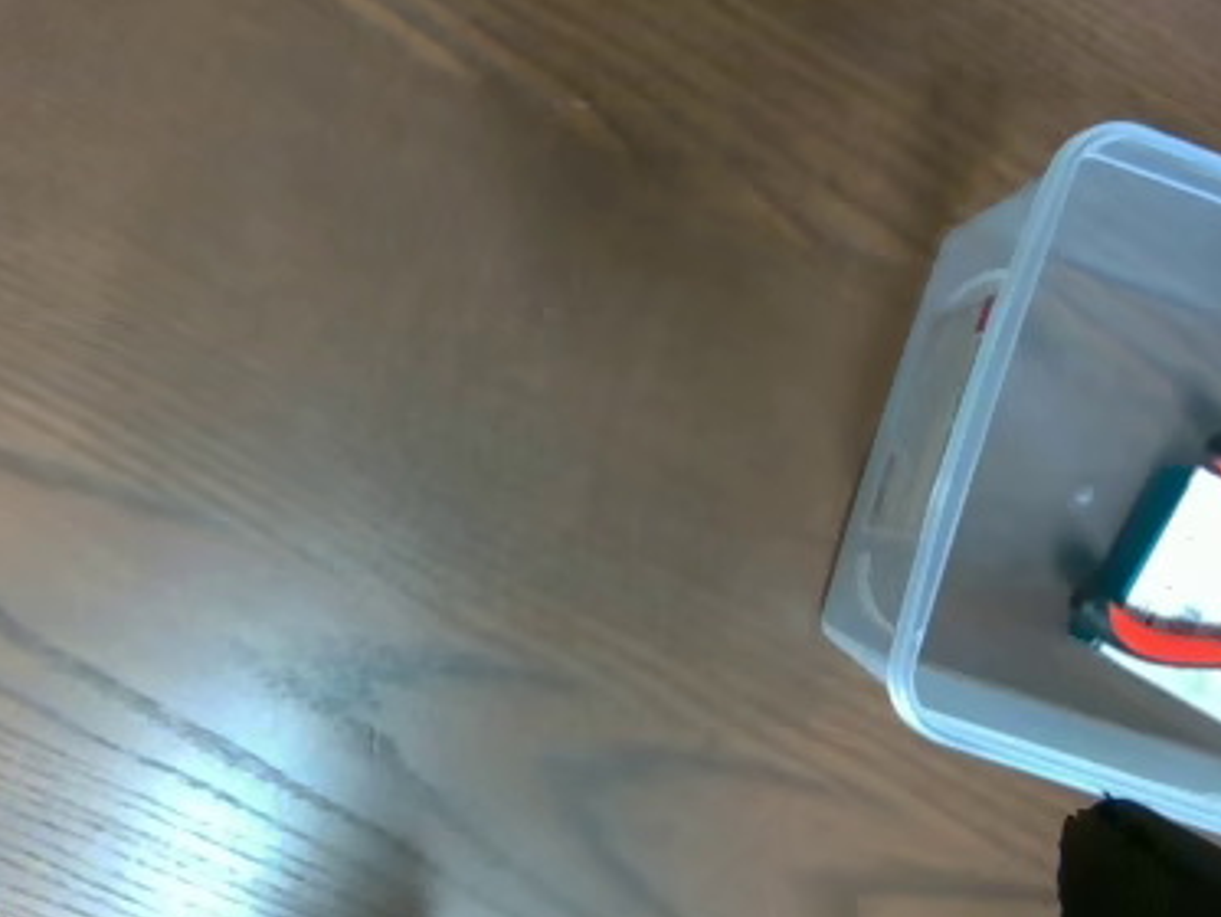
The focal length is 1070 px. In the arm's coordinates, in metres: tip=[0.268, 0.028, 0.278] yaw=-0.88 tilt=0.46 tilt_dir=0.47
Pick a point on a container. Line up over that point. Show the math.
Container: at (1173, 299)
Spot straight below the gripper: (458, 568)
Gap right in the image ≈ 0.271 m
Gap up in the image ≈ 0.103 m
Image right, in the arm's axes = (cos(yaw), sin(yaw)) = (cos(-0.88), sin(-0.88)) = (0.637, -0.771)
Image up, in the arm's axes = (-sin(yaw), cos(yaw)) = (0.771, 0.637)
Move = gap right · image right + gap up · image up = 0.271 · (0.637, -0.771) + 0.103 · (0.771, 0.637) = (0.252, -0.143) m
Target = tip + move = (0.268, 0.028) + (0.252, -0.143) = (0.520, -0.115) m
Length of the move = √(0.252² + (-0.143)²) = 0.290 m
Lined up already (within 0.02 m)? 0.290 ≥ 0.02, so no
